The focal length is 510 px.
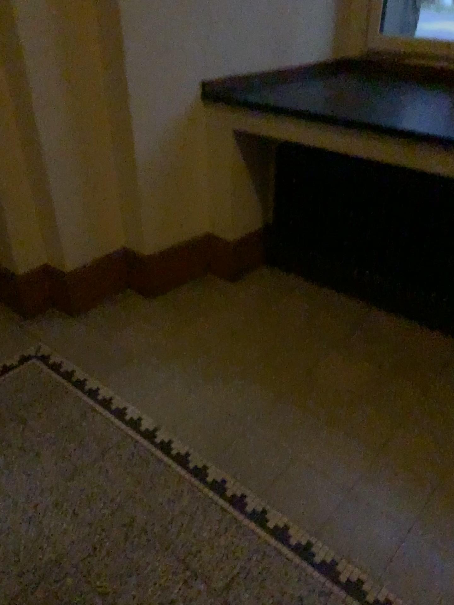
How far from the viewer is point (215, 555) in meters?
1.40

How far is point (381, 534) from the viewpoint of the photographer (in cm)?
146

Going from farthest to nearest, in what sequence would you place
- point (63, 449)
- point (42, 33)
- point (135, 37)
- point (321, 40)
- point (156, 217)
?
point (321, 40) → point (156, 217) → point (135, 37) → point (42, 33) → point (63, 449)

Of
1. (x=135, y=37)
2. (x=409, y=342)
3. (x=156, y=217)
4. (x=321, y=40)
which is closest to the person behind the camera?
(x=135, y=37)

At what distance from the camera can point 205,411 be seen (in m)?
1.87

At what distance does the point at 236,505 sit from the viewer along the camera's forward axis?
5.03 feet

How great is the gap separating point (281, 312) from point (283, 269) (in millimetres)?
392

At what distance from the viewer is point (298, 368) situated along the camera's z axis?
6.77 ft

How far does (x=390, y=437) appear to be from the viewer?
1758mm

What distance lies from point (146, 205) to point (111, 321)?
0.57 m

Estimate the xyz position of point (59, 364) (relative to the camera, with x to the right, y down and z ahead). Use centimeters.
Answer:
(-69, 28, 210)

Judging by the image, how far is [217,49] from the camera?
224 cm

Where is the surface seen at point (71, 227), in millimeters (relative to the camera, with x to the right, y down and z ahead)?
(-697, -310, 2270)

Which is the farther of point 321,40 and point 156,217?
point 321,40

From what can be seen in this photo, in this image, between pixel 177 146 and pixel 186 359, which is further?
pixel 177 146

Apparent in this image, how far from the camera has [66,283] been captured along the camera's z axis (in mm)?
2367

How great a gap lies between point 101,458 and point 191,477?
1.03ft

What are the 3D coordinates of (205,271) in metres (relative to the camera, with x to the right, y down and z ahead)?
(-0.11, -0.13, 2.70)

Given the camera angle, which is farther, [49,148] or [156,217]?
[156,217]

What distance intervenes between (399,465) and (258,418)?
50 cm

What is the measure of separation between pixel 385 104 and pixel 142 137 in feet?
4.12

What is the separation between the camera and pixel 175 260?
101 inches

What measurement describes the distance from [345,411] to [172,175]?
1307 mm
